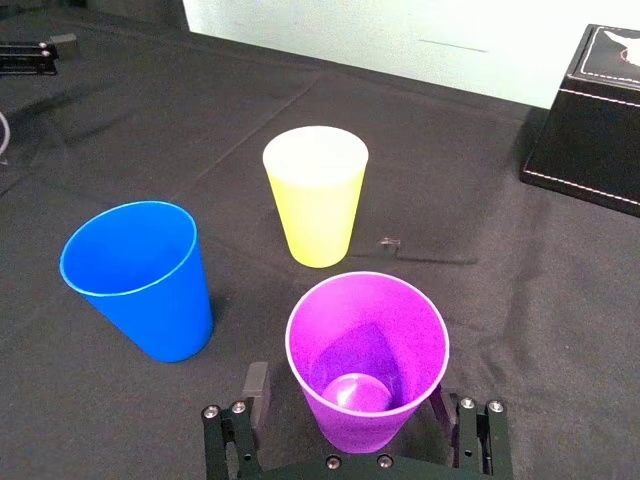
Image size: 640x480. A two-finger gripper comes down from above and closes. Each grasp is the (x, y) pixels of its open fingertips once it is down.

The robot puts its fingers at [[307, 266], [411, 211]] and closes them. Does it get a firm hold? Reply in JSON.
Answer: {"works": false, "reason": "misses"}

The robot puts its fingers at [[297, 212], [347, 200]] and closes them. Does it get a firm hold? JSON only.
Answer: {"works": false, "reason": "too_narrow"}

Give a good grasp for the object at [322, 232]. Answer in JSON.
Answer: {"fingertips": [[253, 193], [380, 189]]}

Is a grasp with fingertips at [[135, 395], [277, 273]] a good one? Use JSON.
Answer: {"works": false, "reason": "slips"}

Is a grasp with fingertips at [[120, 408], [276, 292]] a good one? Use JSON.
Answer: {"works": false, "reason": "misses"}

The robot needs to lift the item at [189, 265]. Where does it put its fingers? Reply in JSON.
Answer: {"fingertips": [[68, 322], [222, 246]]}

